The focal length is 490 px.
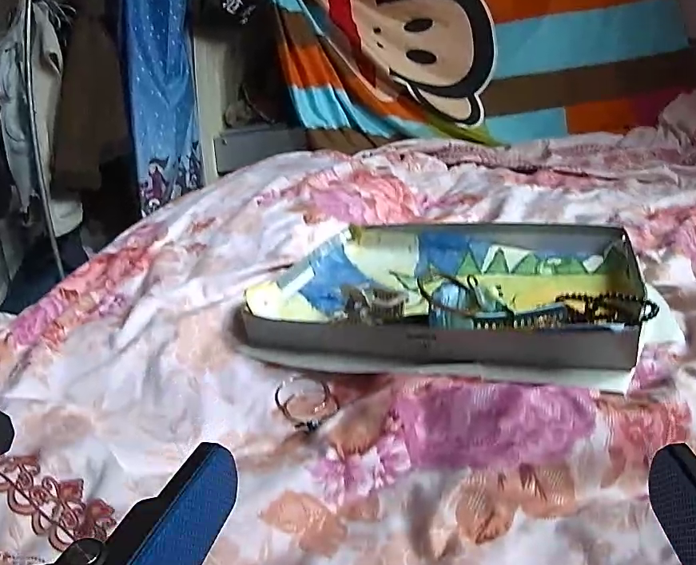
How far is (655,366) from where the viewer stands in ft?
1.036

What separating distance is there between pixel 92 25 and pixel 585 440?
1448mm

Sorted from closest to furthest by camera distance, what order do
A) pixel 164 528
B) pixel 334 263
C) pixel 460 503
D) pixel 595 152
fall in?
pixel 164 528 < pixel 460 503 < pixel 334 263 < pixel 595 152

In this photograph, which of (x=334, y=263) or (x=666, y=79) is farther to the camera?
(x=666, y=79)

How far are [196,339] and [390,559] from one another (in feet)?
0.966

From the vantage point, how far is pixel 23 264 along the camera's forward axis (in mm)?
1335

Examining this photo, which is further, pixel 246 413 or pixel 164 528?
pixel 246 413

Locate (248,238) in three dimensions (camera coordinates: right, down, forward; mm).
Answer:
(-132, -59, 641)

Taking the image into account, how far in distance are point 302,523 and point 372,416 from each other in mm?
91

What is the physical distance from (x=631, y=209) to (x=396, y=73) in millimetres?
1094

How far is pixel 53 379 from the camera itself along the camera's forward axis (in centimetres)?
39.8

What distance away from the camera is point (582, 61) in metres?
1.474

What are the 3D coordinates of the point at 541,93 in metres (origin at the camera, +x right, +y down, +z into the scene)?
(0.661, -0.686, 1.560)

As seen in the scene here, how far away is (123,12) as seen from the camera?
117.8 centimetres

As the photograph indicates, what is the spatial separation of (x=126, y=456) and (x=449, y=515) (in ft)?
0.725

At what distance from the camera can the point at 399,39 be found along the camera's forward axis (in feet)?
5.358

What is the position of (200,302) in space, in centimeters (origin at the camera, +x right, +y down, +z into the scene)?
(-16.0, 2.0, 51.4)

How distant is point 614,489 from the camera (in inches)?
9.11

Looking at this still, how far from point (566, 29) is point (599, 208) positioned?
106.6cm

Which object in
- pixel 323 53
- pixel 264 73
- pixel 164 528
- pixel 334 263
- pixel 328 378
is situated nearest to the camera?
pixel 164 528

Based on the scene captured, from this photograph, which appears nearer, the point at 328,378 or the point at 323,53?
the point at 328,378

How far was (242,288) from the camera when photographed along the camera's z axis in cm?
54.0

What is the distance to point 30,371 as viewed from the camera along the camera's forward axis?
1.242 feet
